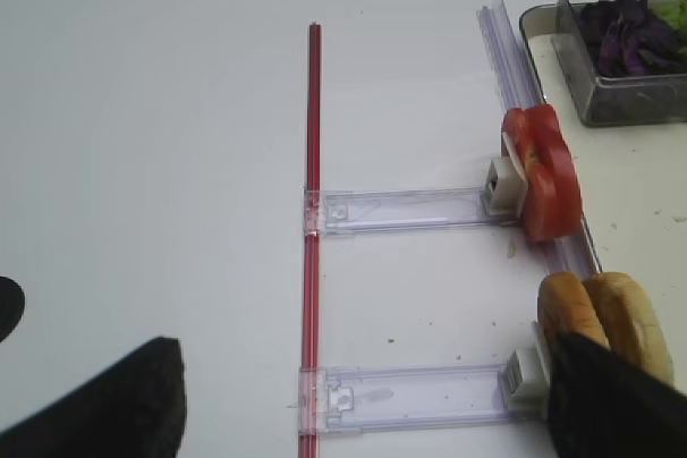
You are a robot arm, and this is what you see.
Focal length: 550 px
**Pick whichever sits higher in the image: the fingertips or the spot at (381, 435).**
the fingertips

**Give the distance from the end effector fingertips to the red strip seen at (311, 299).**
around 25.2 cm

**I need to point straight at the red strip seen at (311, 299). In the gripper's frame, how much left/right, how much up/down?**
3.4 cm to the left / 9.9 cm down

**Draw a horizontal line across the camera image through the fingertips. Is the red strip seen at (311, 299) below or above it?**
above

